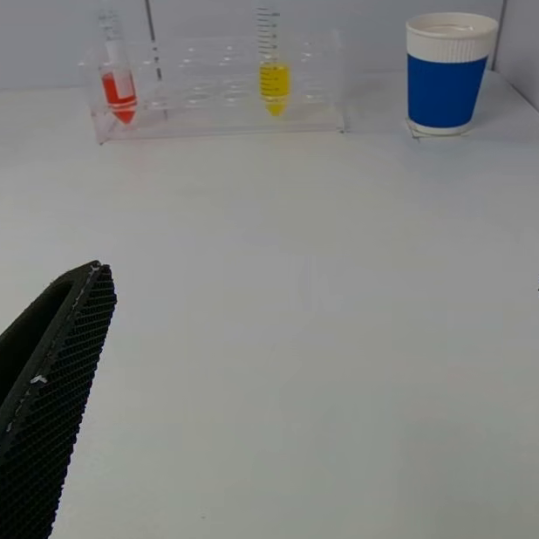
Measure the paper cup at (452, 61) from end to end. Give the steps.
Physical span ≈ 10.8 cm
Opposite edges: (452, 12), (452, 134)
Apparent span = 134 - 12 = 122 px
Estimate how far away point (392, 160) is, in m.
0.483
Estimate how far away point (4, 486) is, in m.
0.076
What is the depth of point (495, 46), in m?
0.661
